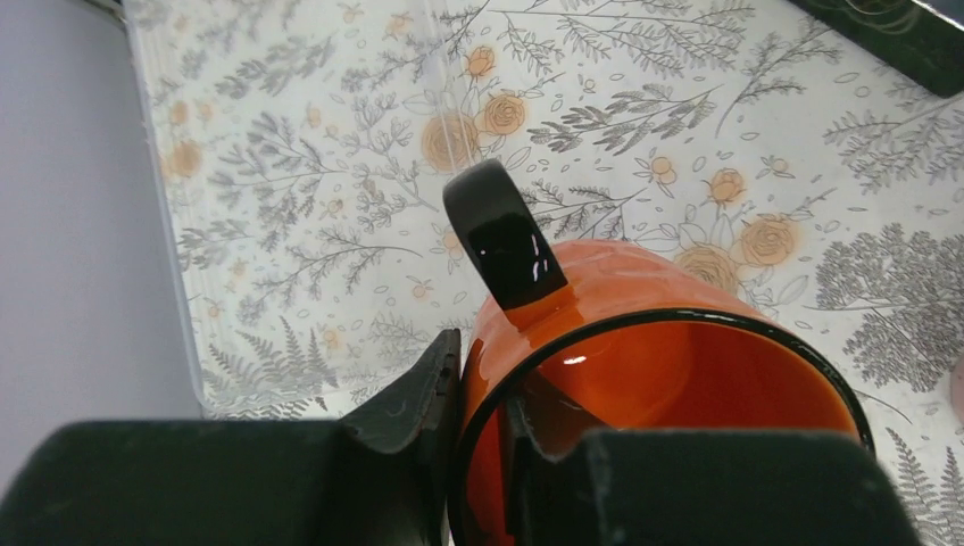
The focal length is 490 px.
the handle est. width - 14 millimetres
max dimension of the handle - 30 millimetres
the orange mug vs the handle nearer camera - the handle
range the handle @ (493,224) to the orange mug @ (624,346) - 100 millimetres
